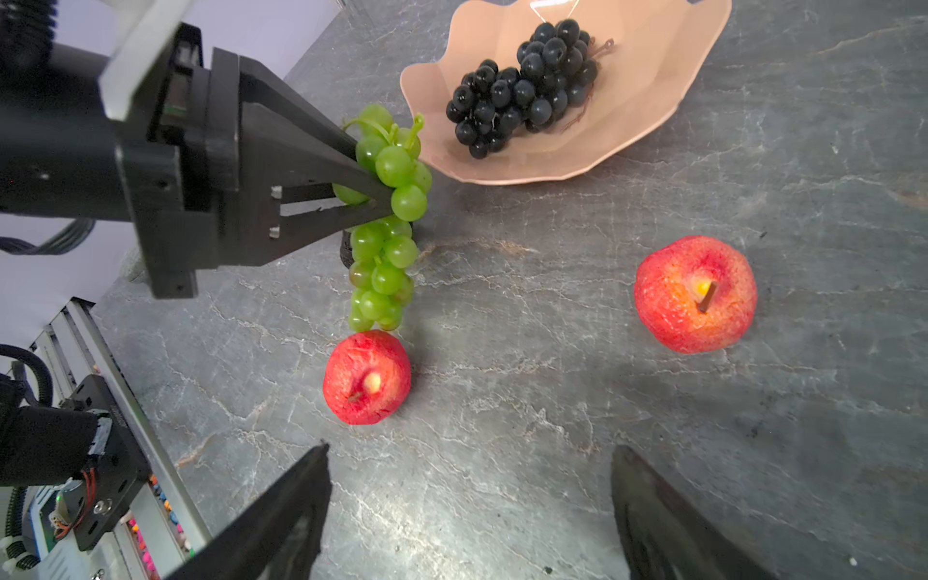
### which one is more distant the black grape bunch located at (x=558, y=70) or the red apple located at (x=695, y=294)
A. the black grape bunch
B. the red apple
A

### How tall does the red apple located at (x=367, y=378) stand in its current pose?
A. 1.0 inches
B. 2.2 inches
B

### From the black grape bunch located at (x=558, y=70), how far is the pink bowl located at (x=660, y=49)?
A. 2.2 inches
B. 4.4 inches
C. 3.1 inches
C

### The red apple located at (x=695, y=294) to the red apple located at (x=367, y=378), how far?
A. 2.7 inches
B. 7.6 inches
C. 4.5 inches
B

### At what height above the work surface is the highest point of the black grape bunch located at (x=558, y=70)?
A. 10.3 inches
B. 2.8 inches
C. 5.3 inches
B

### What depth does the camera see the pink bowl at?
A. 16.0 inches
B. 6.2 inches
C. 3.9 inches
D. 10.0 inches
D

